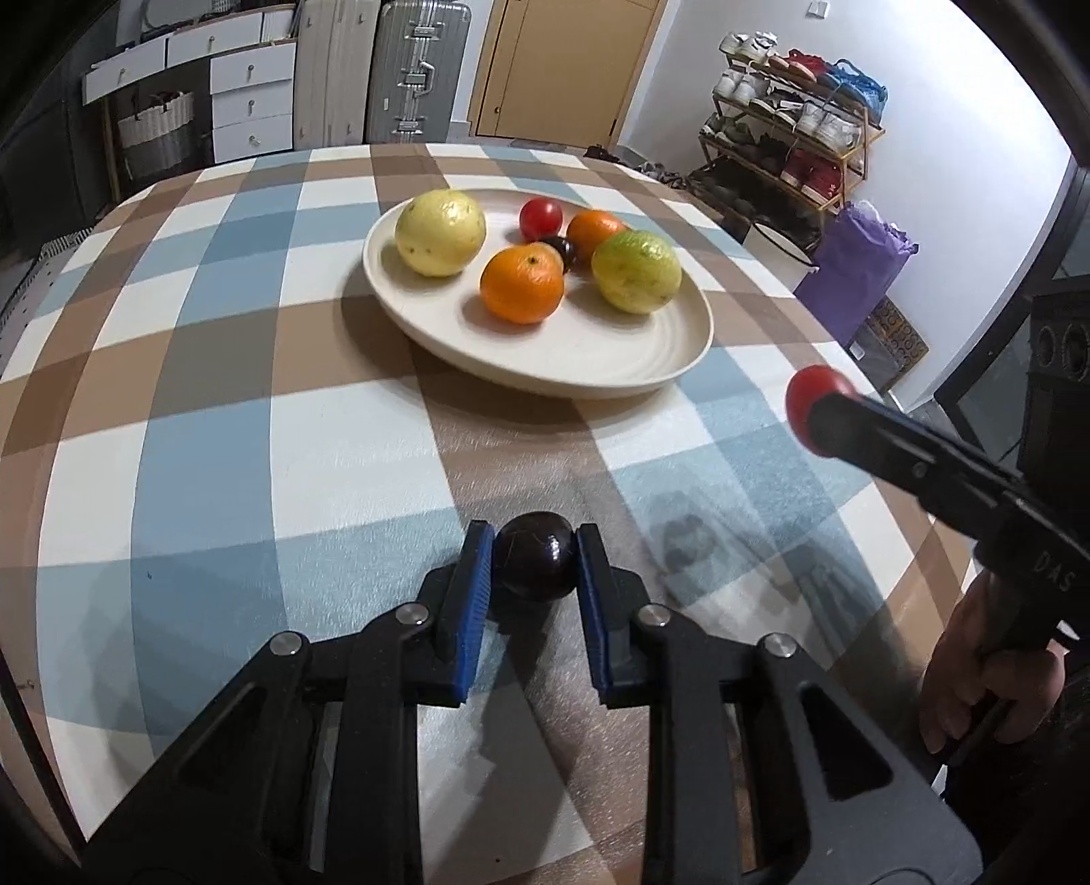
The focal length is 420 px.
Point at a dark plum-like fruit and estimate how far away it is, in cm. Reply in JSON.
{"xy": [533, 565], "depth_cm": 10.9}
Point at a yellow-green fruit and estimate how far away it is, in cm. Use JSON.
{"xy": [637, 271], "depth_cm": 19.5}
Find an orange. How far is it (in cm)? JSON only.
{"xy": [522, 282], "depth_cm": 17.3}
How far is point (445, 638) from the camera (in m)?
0.072
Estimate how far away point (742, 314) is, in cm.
28.1
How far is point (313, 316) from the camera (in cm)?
17.2
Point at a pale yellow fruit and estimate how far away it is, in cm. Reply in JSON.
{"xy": [441, 233], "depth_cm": 17.3}
